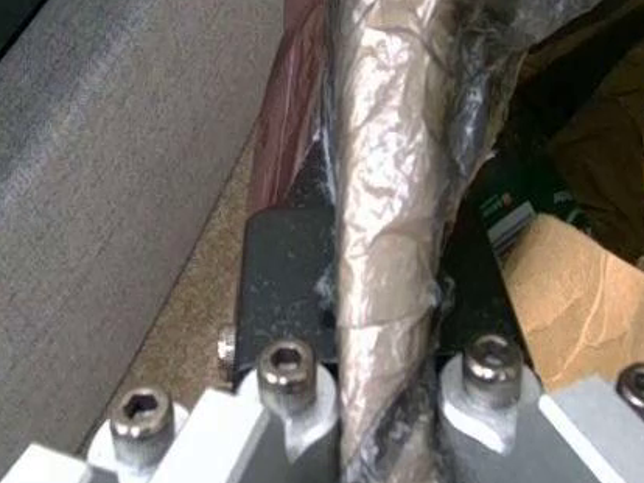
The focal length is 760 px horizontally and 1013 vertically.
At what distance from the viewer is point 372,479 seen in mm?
101

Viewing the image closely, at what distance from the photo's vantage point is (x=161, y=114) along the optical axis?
43.3 cm

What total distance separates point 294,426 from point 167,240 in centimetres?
38.8

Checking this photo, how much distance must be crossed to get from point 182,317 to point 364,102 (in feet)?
1.344

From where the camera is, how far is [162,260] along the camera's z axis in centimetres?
47.8

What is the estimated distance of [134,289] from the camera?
0.462 m

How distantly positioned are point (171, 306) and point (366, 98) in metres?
0.413

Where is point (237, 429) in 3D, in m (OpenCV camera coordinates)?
(-0.010, 0.016, 0.089)

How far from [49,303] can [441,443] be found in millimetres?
337

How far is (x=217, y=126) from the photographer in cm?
48.7

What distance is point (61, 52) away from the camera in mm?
368

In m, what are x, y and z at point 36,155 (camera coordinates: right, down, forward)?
(-0.140, -0.032, 0.366)

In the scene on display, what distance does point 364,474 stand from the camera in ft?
0.333

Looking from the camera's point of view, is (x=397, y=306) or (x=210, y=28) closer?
(x=397, y=306)

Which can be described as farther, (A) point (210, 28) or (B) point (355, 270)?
(A) point (210, 28)

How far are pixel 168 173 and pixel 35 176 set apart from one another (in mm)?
102

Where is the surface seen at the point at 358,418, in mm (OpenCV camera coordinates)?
(5, 17, 103)

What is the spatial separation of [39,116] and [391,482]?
0.309 meters

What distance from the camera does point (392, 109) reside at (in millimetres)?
107

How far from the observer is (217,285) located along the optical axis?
19.98 inches
